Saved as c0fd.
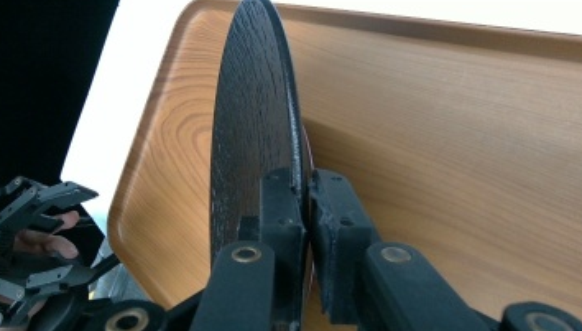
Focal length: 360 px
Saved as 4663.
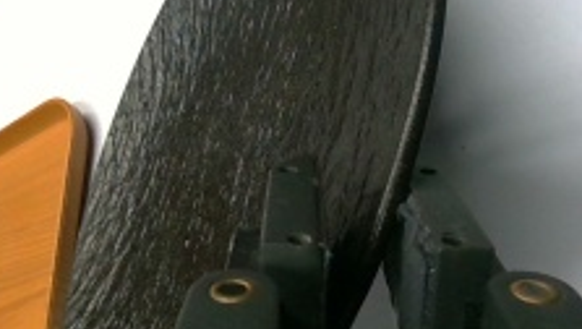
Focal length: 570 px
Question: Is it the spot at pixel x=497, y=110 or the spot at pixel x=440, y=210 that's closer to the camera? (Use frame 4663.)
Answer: the spot at pixel x=440, y=210

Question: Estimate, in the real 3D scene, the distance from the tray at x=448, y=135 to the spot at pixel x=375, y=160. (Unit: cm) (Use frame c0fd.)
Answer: 4.1 centimeters

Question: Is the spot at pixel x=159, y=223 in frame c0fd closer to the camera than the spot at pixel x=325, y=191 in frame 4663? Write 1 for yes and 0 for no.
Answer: 0

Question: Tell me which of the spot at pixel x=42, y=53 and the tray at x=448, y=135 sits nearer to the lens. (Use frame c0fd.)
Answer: the tray at x=448, y=135

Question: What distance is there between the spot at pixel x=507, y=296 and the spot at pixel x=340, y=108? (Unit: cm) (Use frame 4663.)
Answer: 5.6 centimeters

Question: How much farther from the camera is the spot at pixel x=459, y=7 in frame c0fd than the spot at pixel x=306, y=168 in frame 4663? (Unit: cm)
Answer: 9.7 centimeters

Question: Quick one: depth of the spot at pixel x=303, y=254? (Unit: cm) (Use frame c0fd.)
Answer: 8.0 centimeters

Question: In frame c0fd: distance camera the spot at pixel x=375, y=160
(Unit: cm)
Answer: 21.4 centimeters

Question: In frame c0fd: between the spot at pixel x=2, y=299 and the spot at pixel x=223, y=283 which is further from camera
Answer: the spot at pixel x=2, y=299

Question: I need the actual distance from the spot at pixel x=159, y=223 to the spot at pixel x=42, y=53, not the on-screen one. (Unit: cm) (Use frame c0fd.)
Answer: 39.1 centimeters

